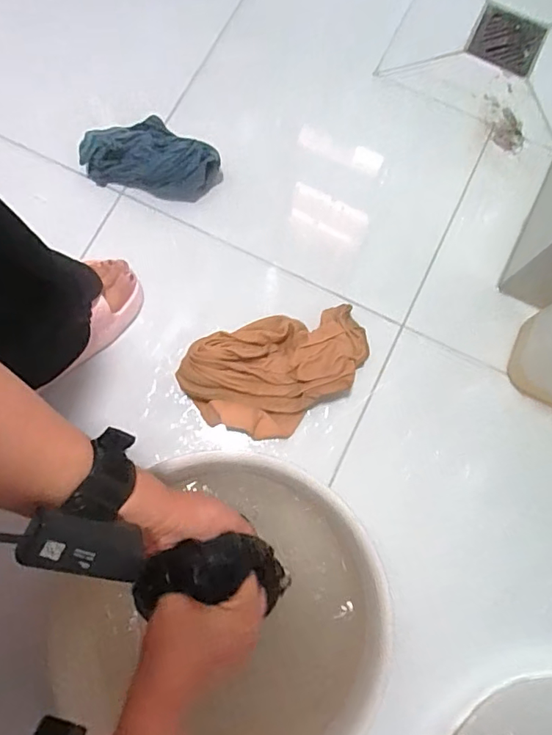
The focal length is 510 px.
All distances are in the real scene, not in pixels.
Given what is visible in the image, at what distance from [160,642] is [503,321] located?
53.1cm

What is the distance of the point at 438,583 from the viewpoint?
2.019 ft

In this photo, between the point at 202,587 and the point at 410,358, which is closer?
the point at 202,587

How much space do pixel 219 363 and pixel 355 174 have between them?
0.338m

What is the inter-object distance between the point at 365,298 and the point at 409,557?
0.324 meters

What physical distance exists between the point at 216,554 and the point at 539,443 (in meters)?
0.442

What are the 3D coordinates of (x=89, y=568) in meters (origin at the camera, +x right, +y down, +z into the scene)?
(-0.112, 0.121, 0.308)

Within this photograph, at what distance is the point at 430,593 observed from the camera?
615 millimetres

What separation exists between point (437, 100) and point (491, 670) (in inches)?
28.52

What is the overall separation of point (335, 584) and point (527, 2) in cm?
85.8

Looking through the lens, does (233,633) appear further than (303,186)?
No

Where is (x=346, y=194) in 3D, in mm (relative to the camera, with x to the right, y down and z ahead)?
(95, -232, 691)

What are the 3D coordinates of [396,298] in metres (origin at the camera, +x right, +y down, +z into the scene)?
(0.152, -0.088, 0.650)

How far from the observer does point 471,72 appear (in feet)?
2.401

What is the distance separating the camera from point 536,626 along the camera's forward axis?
0.578 metres

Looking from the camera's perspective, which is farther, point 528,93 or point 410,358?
point 528,93

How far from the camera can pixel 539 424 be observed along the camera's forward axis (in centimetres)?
62.4

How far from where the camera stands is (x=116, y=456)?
1.164 feet

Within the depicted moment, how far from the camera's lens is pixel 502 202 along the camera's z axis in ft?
2.243

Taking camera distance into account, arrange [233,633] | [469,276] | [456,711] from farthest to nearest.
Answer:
1. [469,276]
2. [456,711]
3. [233,633]

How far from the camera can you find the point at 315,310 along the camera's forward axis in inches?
25.62

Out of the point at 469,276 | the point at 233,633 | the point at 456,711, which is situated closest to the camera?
the point at 233,633

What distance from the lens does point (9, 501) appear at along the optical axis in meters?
0.312
